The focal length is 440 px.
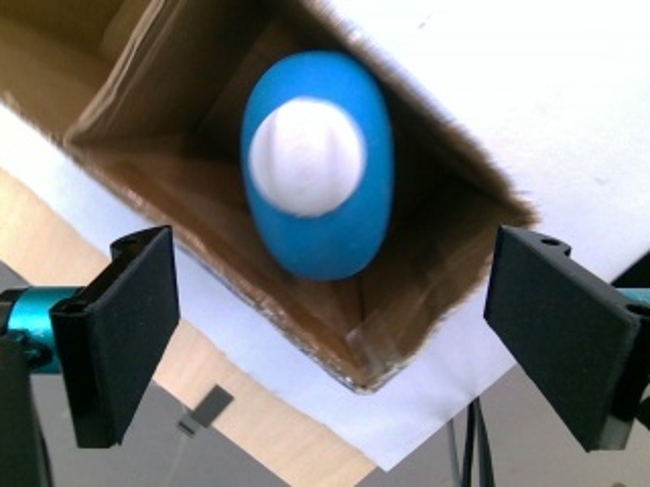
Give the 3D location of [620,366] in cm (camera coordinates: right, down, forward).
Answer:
(4.6, 1.9, 7.2)

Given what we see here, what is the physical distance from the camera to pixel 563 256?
3.55 inches

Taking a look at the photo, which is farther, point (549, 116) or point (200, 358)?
point (200, 358)

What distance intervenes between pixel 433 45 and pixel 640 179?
0.16m

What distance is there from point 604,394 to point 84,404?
0.09 metres

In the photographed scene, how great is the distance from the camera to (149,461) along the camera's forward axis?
4.225 ft

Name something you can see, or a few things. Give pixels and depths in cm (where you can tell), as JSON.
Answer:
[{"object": "box", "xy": [169, 112], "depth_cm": 22.6}, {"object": "bottle", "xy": [317, 169]}]

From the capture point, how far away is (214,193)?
0.739 feet

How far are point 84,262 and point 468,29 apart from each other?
1.106ft

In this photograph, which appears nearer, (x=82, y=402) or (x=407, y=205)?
(x=82, y=402)

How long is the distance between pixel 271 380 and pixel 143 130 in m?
0.23

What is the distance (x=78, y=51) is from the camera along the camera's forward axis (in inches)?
10.26

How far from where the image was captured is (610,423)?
0.248ft

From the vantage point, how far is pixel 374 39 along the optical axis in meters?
0.29

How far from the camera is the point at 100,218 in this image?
1.113ft

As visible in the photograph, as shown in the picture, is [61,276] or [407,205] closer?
[407,205]

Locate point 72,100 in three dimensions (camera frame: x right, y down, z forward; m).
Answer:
(-0.113, -0.064, 0.187)

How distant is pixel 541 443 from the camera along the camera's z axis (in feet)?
3.78
